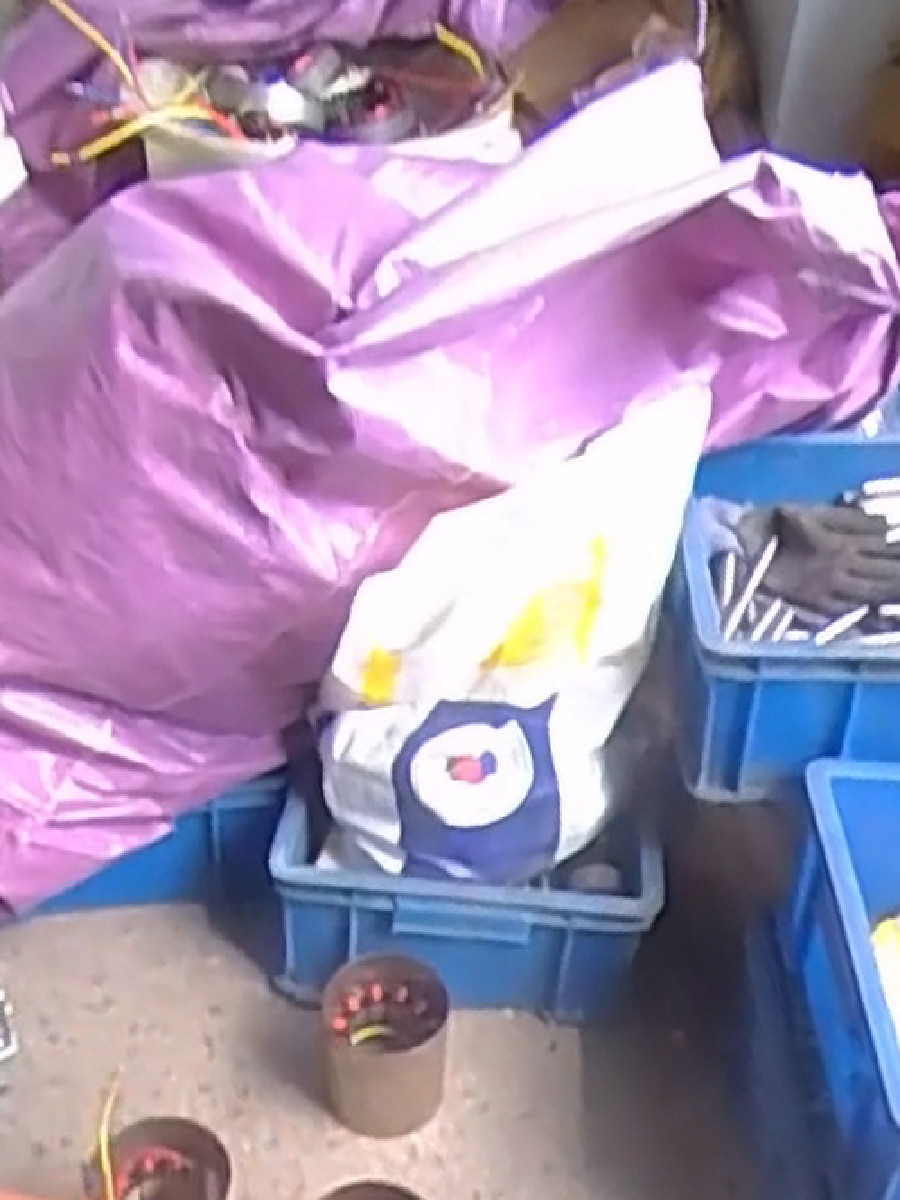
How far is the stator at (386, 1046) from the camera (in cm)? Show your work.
Edge pixels: (385, 954), (385, 1138)
Actual size ≈ 13.9 cm
Size in pixels = 1138 - 954 = 184 px
Focal length ≈ 1410 px
Depth = focal length * actual size / size in pixels = 1410 * 13.9 / 184 = 106.5 cm
